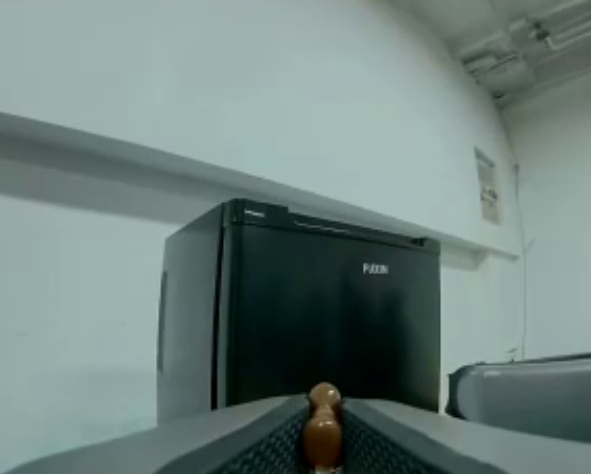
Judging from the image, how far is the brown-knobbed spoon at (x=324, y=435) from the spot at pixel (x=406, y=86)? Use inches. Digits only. 70.7
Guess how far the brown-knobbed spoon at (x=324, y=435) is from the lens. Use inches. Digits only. 3.7
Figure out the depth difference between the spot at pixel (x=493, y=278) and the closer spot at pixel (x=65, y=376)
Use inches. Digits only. 52.9
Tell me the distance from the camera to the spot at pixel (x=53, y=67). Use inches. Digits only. 24.9
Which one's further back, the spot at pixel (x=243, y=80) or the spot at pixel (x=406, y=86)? spot at pixel (x=406, y=86)
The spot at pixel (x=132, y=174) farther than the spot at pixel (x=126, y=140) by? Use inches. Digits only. 5.4
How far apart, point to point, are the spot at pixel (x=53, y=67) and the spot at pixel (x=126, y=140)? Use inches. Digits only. 10.6
